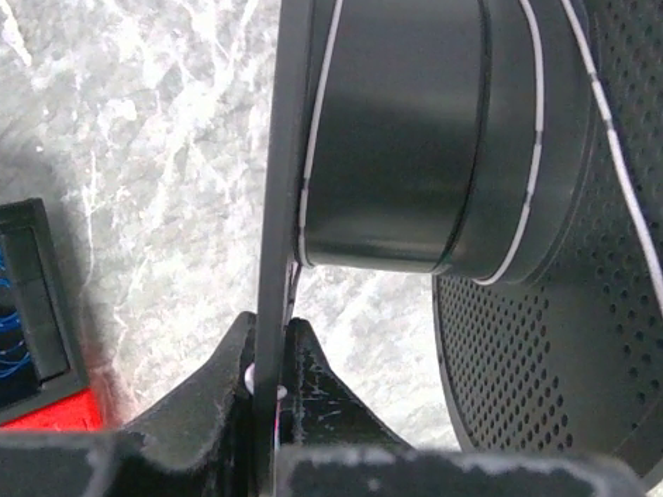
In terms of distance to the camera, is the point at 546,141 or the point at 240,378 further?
the point at 546,141

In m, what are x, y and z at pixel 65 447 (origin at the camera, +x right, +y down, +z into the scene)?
(-0.015, 0.011, 0.033)

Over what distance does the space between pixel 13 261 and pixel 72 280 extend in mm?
50

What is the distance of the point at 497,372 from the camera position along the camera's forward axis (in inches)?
6.36

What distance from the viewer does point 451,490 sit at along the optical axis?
0.107 ft

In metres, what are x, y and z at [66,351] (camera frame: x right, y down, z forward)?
(-0.161, 0.062, 0.360)

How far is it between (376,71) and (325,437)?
8.2 centimetres

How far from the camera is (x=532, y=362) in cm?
14.6

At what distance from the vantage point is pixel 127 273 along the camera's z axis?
37.7 cm

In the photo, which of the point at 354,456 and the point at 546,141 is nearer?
the point at 354,456

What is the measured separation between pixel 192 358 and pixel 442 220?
0.282 m

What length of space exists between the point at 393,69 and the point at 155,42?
0.247 meters

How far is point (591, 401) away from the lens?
124mm

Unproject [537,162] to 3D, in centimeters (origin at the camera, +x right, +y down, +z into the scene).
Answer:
(4.4, -1.8, 13.2)

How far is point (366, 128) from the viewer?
131 mm

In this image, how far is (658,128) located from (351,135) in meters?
0.058

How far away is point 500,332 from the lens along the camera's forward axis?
0.528 feet

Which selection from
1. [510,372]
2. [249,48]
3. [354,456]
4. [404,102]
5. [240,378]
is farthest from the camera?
[249,48]

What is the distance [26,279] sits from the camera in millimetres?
343

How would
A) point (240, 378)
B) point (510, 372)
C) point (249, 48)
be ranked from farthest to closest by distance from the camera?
point (249, 48)
point (510, 372)
point (240, 378)

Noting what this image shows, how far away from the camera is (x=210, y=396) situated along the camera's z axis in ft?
0.301

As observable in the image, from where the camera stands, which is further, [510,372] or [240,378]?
[510,372]

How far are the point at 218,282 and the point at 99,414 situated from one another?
0.117 m
